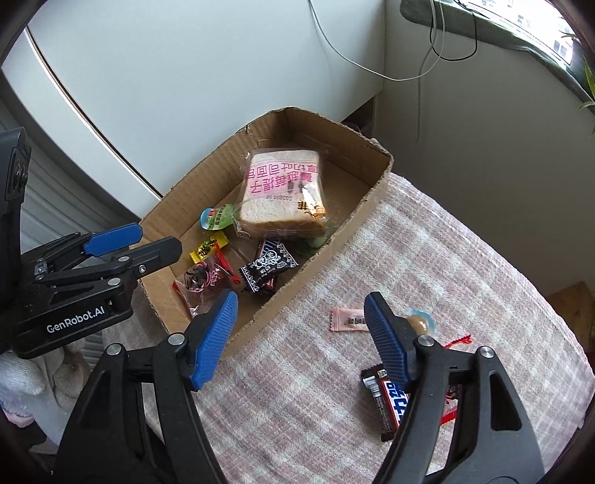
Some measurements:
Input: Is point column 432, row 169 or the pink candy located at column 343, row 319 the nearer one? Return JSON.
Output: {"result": "pink candy located at column 343, row 319"}
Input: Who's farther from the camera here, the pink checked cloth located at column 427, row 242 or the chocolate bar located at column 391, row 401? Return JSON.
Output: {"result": "pink checked cloth"}
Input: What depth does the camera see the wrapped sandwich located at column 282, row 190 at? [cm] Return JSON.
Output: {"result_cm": 21.1}
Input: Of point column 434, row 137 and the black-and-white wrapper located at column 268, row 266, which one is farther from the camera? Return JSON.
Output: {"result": "point column 434, row 137"}
